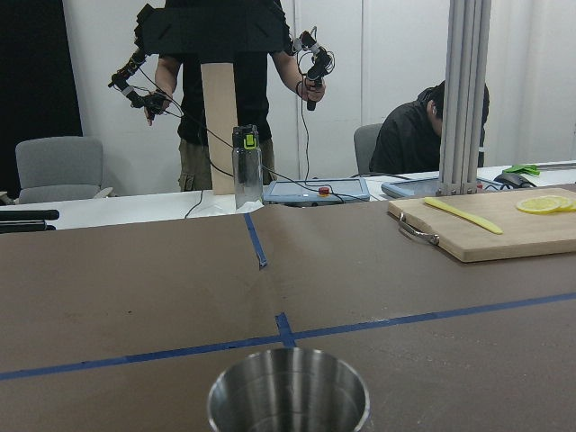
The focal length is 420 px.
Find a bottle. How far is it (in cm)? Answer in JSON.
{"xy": [247, 166], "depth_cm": 96.8}
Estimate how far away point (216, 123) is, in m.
1.277
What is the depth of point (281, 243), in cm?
58.4
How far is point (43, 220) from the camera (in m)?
0.963
